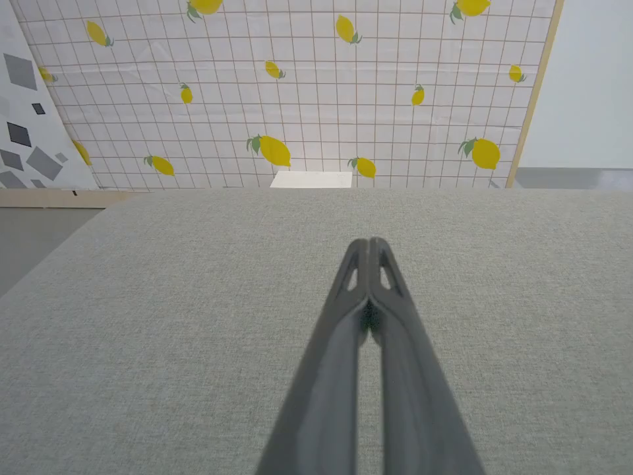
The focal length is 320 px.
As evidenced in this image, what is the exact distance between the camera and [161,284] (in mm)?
311

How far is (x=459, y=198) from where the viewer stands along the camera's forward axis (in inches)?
15.03

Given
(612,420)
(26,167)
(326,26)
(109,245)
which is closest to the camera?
(612,420)

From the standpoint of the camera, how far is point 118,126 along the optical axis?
37.76 inches

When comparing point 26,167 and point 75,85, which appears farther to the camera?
point 26,167

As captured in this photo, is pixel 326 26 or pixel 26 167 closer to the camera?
pixel 326 26

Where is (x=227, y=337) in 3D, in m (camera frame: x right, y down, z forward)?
(-0.065, 0.074, 0.252)

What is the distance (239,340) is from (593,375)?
245mm

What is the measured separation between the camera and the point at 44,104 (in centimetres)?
93.6

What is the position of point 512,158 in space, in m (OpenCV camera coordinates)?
(0.551, -0.223, 0.842)

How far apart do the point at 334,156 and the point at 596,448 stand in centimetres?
84.9

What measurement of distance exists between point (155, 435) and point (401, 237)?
0.25 metres

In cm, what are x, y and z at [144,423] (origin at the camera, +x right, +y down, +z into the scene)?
(-10.3, 11.3, 20.9)

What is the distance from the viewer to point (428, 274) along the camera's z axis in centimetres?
28.0

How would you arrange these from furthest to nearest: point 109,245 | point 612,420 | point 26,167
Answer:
1. point 26,167
2. point 109,245
3. point 612,420

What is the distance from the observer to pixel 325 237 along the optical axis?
34.2 centimetres

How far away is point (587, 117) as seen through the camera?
0.90 m

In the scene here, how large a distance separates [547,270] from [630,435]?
139 mm

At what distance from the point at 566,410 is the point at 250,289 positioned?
24.3cm

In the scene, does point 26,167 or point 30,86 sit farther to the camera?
point 26,167

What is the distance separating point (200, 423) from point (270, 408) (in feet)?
0.14

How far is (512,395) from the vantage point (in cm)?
18.8

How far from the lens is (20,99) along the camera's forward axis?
937mm
